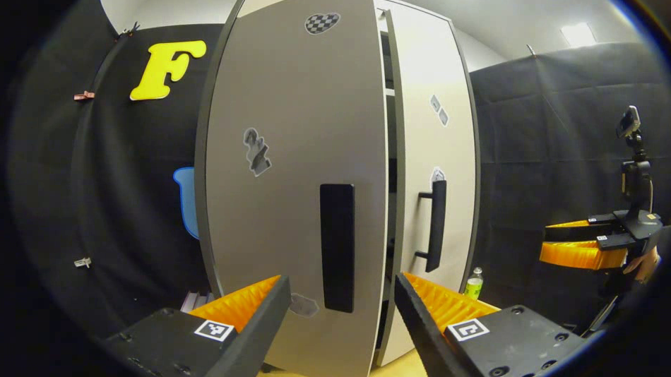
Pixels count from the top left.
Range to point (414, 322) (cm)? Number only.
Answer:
9.6
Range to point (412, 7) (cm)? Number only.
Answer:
39.0
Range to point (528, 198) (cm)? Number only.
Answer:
83.7
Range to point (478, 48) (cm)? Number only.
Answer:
199.6
